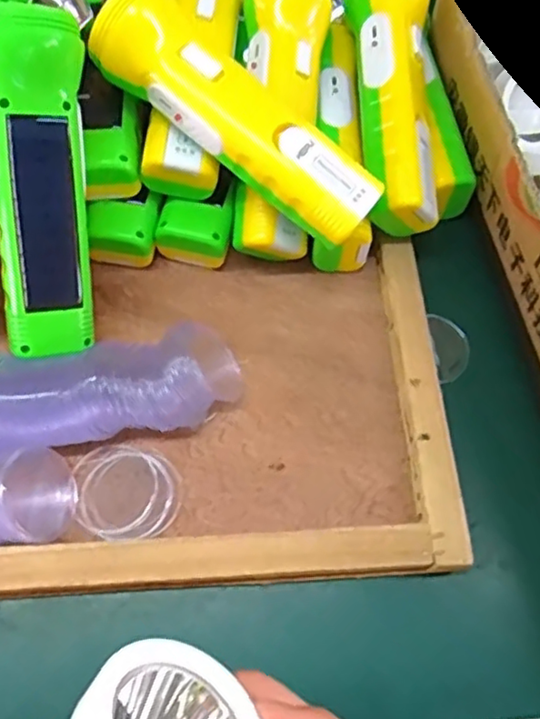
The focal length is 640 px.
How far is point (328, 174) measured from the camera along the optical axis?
0.319m

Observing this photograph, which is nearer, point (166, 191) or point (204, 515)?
point (204, 515)

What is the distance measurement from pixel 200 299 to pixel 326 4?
7.50 inches

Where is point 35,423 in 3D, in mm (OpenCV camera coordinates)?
(-118, 32, 321)

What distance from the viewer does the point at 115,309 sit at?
0.369 meters

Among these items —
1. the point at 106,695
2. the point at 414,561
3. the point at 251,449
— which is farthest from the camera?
the point at 251,449

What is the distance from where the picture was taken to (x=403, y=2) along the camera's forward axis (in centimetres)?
37.9

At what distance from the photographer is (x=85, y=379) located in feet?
1.035

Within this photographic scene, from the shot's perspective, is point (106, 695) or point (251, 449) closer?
point (106, 695)

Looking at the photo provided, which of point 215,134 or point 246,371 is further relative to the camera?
point 246,371

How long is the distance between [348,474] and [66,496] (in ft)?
0.472

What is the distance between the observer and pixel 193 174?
1.116 ft

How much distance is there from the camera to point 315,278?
388 millimetres

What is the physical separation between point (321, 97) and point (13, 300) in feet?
0.721

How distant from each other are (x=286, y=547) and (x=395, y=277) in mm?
166

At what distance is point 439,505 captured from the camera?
0.315 meters

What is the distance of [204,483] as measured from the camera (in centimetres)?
33.0

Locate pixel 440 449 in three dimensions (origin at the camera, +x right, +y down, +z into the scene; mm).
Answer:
(86, 45, 325)

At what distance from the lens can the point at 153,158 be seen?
1.096 ft

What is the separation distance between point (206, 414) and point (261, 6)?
0.237 meters

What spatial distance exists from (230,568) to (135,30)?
10.21 inches

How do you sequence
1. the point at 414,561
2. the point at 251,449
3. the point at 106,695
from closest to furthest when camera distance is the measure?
the point at 106,695 → the point at 414,561 → the point at 251,449

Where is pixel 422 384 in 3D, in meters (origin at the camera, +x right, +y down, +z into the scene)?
(0.081, 0.013, 0.344)
